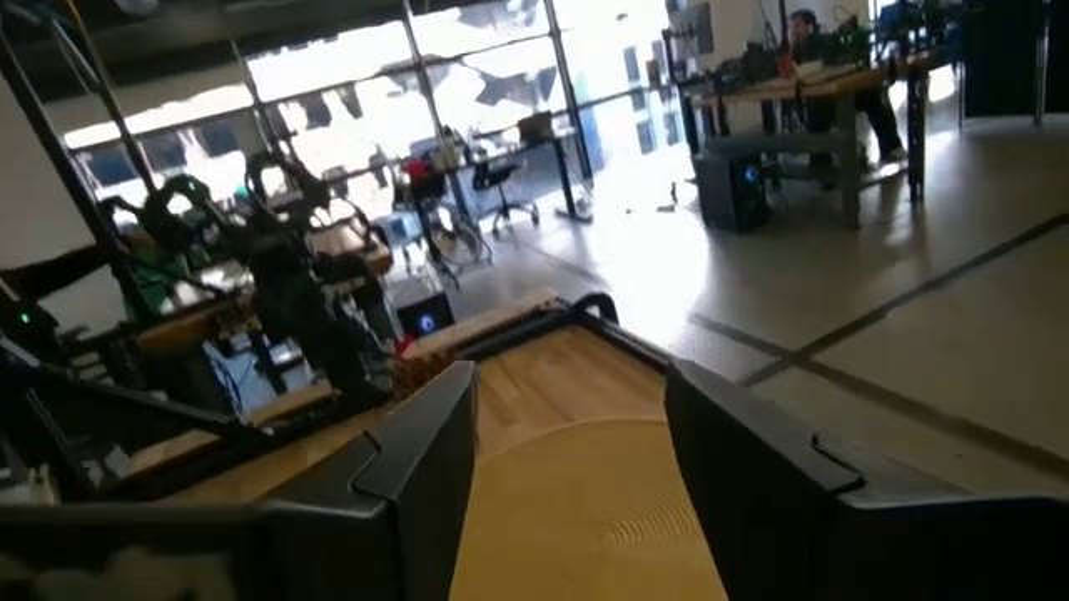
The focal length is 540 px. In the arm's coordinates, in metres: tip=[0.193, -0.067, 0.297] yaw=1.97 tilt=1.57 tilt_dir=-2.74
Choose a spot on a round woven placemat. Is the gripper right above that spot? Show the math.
Round woven placemat: at (580, 526)
Going straight down, the gripper lands: below the picture
Gap right in the picture ≈ -0.057 m
Gap up in the picture ≈ 0.293 m
Picture right, in the arm's axes = (cos(yaw), sin(yaw)) = (cos(1.97), sin(1.97)) = (-0.389, 0.921)
Picture up, in the arm's axes = (-sin(yaw), cos(yaw)) = (-0.921, -0.389)
Move = gap right × picture right + gap up × picture up = -0.057 × (-0.389, 0.921) + 0.293 × (-0.921, -0.389) = (-0.248, -0.166) m
Target = tip + move = (0.193, -0.067) + (-0.248, -0.166) = (-0.055, -0.233) m
Length of the move = √((-0.248)² + (-0.166)²) = 0.298 m
Lined up (within 0.02 m)? 0.298 ≥ 0.02, so no
